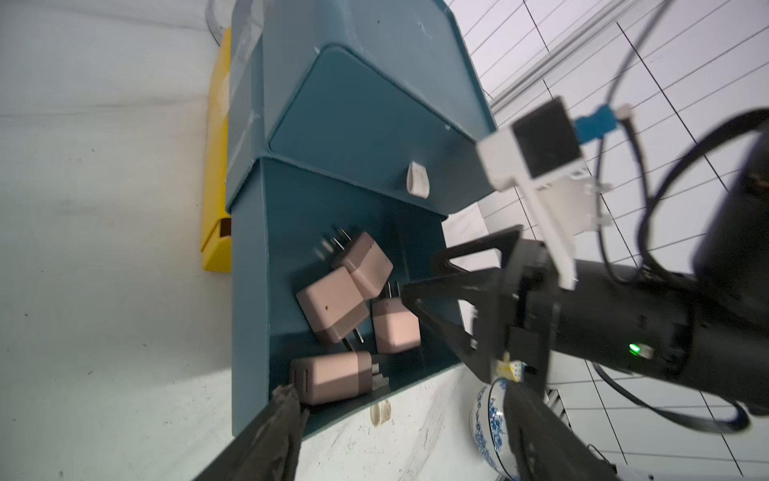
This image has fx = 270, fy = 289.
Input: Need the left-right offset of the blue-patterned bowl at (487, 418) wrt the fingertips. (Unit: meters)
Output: right 0.025 m
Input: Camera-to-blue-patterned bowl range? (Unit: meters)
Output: roughly 0.074 m
